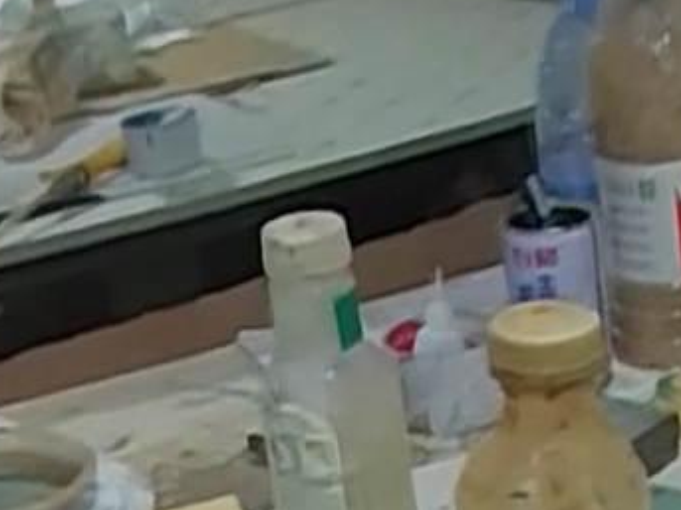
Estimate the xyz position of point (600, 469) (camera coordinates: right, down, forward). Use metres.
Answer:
(0.094, 0.078, 0.548)

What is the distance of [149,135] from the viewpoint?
1.66 metres

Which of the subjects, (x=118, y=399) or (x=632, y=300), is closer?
(x=632, y=300)

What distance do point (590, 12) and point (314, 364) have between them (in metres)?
0.46

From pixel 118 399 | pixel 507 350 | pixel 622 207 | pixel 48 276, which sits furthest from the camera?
pixel 48 276

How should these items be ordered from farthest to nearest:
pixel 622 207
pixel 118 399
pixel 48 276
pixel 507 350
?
pixel 48 276 → pixel 118 399 → pixel 622 207 → pixel 507 350

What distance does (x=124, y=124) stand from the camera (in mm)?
1686

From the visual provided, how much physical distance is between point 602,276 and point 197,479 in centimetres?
30.5

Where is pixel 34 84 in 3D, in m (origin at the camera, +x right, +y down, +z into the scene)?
(-0.374, -0.208, 1.867)

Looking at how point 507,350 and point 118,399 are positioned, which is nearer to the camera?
point 507,350

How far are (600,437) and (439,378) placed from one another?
412 millimetres

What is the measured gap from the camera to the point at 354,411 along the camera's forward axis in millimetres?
742

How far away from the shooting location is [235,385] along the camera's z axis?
1112mm

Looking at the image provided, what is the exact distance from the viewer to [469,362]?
97.3 centimetres

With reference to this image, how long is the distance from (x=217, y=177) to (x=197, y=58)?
0.66m

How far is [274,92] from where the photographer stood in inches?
84.85

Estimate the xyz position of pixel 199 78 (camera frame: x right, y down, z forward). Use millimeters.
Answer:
(-206, -258, 2238)

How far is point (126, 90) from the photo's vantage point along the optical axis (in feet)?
7.11

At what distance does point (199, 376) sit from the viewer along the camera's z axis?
45.22 inches

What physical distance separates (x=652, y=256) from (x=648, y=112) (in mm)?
104

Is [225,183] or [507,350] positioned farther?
[225,183]

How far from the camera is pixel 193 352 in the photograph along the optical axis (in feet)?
3.90

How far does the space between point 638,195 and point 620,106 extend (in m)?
0.06
